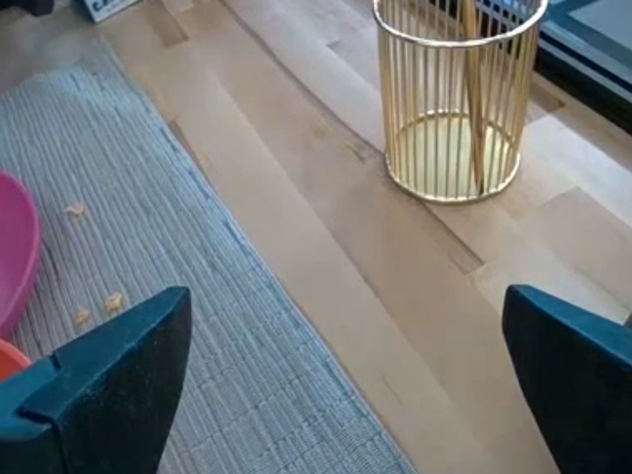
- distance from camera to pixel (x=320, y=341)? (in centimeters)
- roughly 26.6 cm
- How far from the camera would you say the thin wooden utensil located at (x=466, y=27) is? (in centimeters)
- roughly 27.4 cm
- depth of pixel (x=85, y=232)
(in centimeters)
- roughly 33.5 cm
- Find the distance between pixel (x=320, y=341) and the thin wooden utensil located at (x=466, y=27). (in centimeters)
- roughly 17.2 cm
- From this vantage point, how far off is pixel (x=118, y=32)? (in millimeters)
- roughly 488 mm
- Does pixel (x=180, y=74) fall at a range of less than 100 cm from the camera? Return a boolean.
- true
